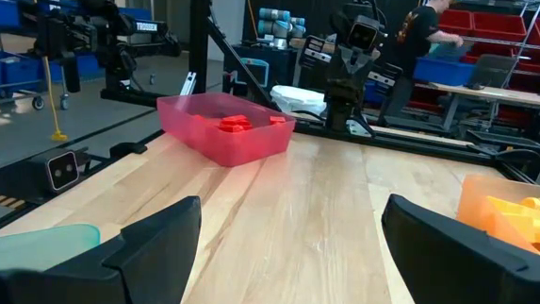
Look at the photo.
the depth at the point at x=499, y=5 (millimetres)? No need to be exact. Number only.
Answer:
3123
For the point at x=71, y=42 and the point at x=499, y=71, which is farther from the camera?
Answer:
point at x=499, y=71
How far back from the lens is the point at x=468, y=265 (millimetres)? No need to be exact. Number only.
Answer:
68
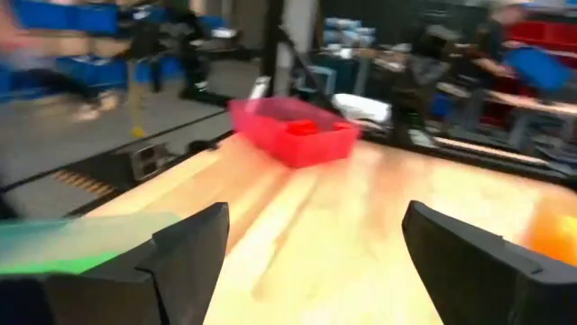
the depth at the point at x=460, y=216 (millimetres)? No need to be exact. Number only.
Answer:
467
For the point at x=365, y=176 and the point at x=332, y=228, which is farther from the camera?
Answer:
point at x=365, y=176
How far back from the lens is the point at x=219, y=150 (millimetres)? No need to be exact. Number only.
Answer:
591
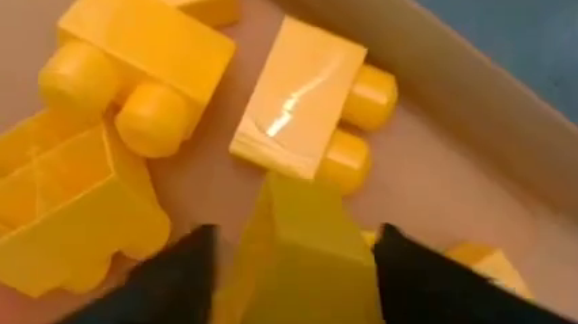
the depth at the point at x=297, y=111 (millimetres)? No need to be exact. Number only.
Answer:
199
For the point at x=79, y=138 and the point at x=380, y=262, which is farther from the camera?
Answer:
point at x=79, y=138
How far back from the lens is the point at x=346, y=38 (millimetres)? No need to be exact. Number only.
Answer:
225
